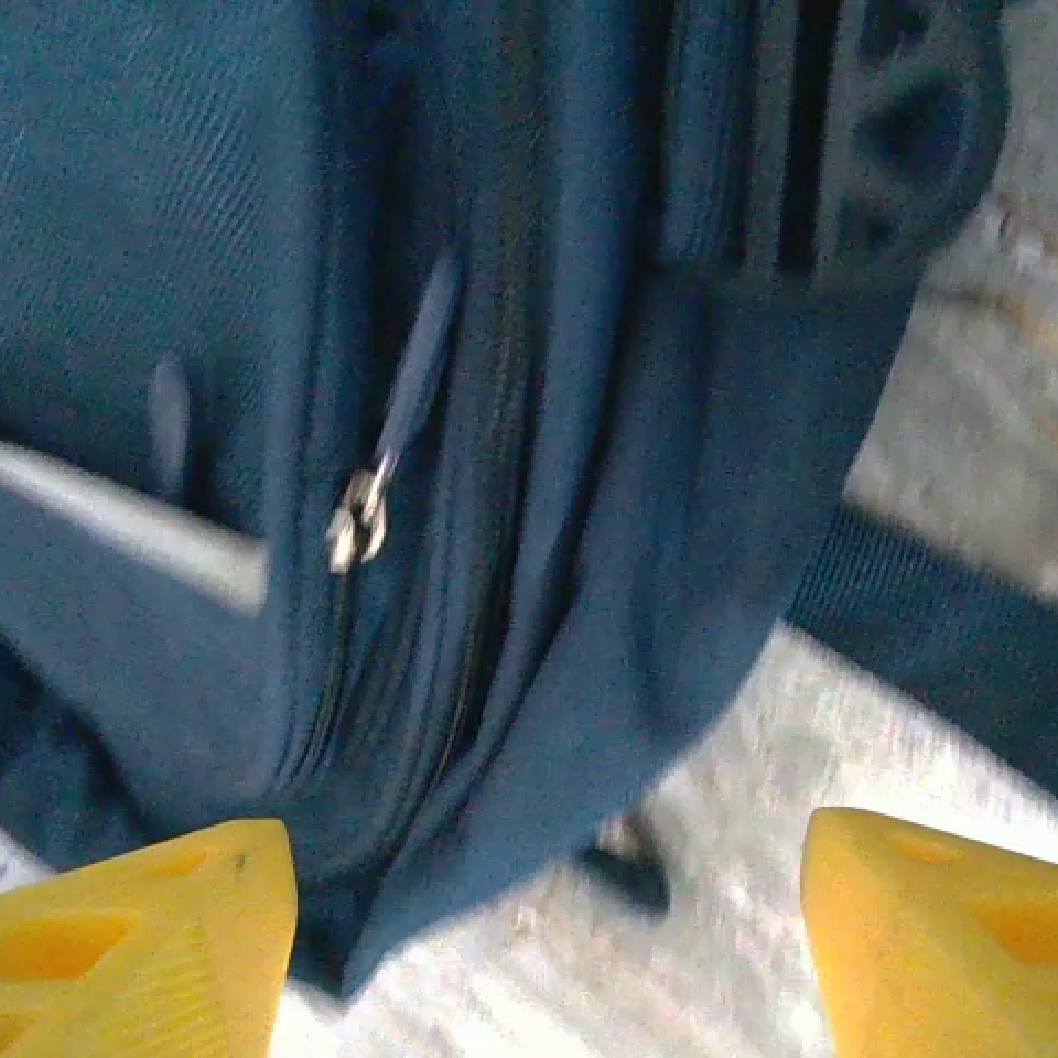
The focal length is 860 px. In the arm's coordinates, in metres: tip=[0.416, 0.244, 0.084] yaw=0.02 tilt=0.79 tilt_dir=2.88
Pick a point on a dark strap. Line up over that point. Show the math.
Dark strap: at (1021, 682)
Going straight down, the gripper lands at: (816, 679)
Gap right in the image ~ 0.029 m
Gap up in the image ~ 0.008 m
Image right, in the arm's axes = (cos(yaw), sin(yaw)) = (cos(0.02), sin(0.02)) = (1.000, 0.020)
Image up, in the arm's axes = (-sin(yaw), cos(yaw)) = (-0.020, 1.000)
Move = gap right * image right + gap up * image up = 0.029 * (1.000, 0.020) + 0.008 * (-0.020, 1.000) = (0.029, 0.009) m
Goal = tip + move = (0.416, 0.244) + (0.029, 0.009) = (0.445, 0.253) m
Distance to move = sqrt(0.029**2 + 0.009**2) = 0.030 m
Lined up before moving (within 0.02 m)? 0.030 >= 0.02, so no
